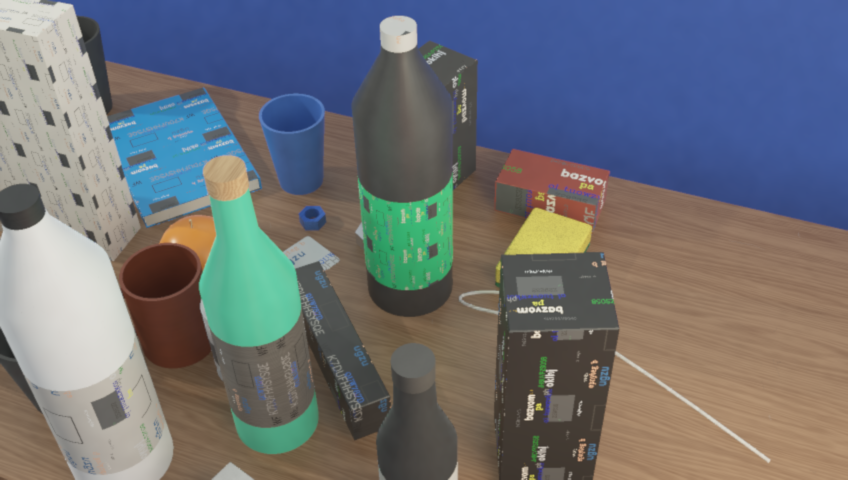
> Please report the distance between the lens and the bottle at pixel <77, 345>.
The bottle at pixel <77, 345> sits about 72.2 centimeters away.
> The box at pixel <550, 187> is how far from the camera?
107.0 centimeters.
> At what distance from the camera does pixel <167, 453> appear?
About 87.5 centimeters from the camera.
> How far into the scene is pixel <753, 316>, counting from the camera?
I'd say 99.1 centimeters.
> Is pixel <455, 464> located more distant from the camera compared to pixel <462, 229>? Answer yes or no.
no
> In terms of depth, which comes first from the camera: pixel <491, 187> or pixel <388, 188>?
pixel <388, 188>
